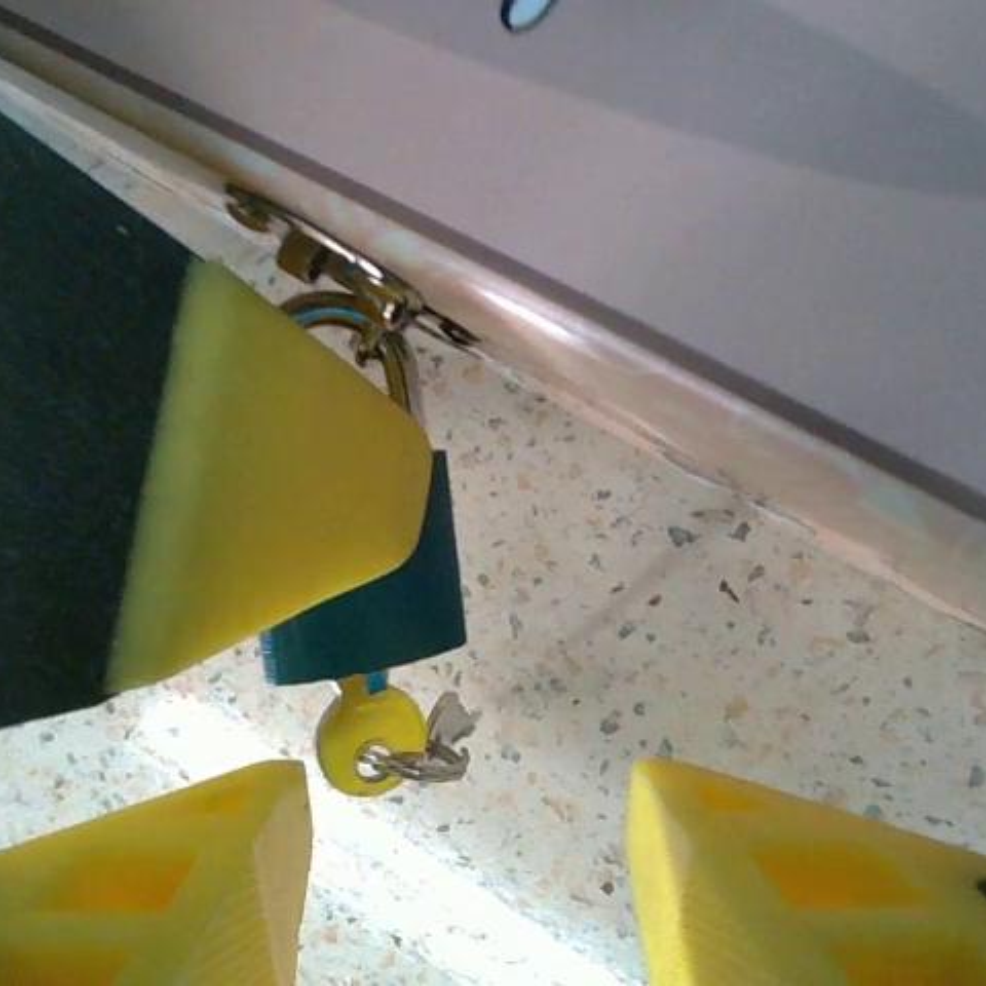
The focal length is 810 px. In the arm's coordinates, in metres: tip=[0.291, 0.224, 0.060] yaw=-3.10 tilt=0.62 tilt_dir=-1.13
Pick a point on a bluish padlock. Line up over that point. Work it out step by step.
Bluish padlock: at (405, 617)
Where the gripper would land: (543, 728)
Gap right in the picture ~ -0.007 m
Gap up in the picture ~ 0.020 m
Picture right, in the arm's axes = (cos(yaw), sin(yaw)) = (cos(-3.10), sin(-3.10)) = (-0.999, -0.042)
Picture up, in the arm's axes = (-sin(yaw), cos(yaw)) = (0.042, -0.999)
Move = gap right * picture right + gap up * picture up = -0.007 * (-0.999, -0.042) + 0.020 * (0.042, -0.999) = (0.008, -0.020) m
Target = tip + move = (0.291, 0.224) + (0.008, -0.020) = (0.299, 0.204) m
Distance to move = sqrt(0.008**2 + (-0.020)**2) = 0.022 m
Lined up to begin with (within 0.02 m)? 0.022 >= 0.02, so no
